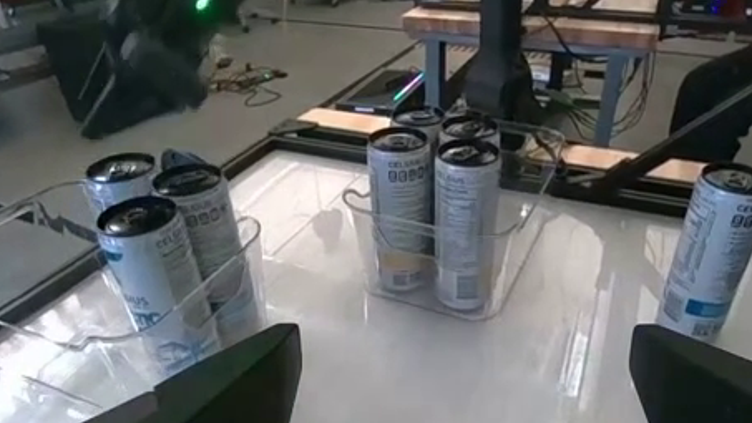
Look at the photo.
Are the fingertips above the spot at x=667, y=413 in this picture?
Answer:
yes
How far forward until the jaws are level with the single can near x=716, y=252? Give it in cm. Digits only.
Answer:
31.8
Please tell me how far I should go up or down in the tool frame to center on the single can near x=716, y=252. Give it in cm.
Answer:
down by 9.2
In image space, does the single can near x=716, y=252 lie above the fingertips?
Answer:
yes
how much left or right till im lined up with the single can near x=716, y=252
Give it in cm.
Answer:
right by 22.7
